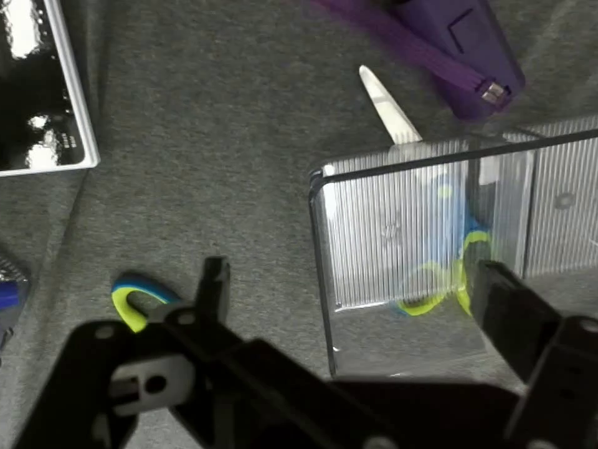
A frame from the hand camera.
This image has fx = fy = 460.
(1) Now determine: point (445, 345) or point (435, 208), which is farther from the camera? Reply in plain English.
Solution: Point (445, 345) is the more distant one.
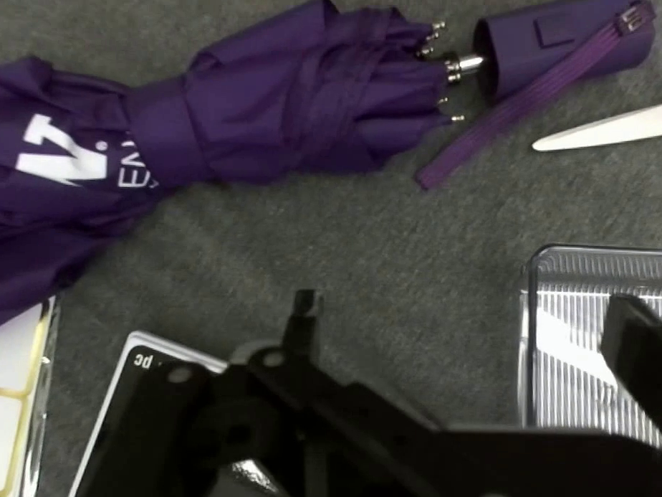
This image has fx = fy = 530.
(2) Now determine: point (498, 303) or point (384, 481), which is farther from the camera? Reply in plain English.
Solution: Point (498, 303) is the more distant one.
